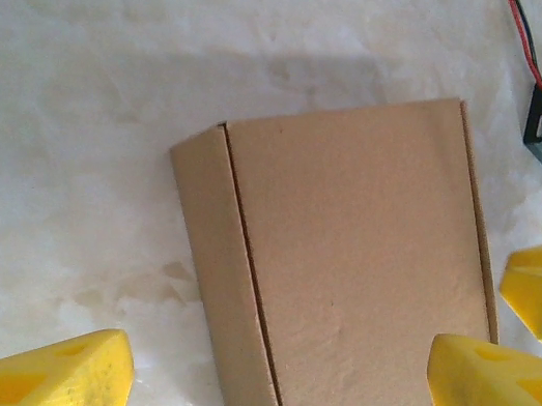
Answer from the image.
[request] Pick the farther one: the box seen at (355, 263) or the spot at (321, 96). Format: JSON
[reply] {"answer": "spot at (321, 96)"}
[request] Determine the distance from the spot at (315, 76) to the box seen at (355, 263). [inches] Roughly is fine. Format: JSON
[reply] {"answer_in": 4}
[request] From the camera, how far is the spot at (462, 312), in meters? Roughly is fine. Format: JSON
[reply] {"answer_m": 0.22}
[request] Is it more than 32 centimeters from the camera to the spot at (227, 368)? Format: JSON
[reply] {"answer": false}
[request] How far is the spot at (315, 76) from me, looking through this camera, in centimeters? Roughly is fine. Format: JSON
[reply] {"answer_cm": 23}
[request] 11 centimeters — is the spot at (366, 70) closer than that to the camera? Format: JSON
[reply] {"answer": false}
